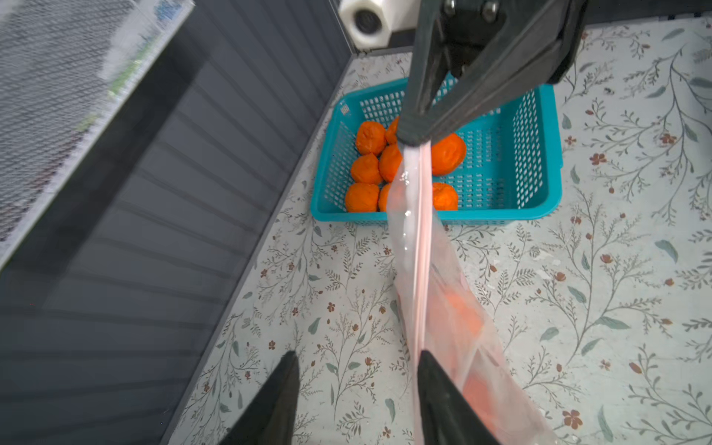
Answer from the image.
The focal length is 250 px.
**Between the teal basket near (505, 181) and the image centre, which has the larger pixel x-coordinate, the object or the centre?**
The object.

**Would a gripper entering from the left border of the photo reach the teal basket near (505, 181) sooner than one entering from the right border?**
No.

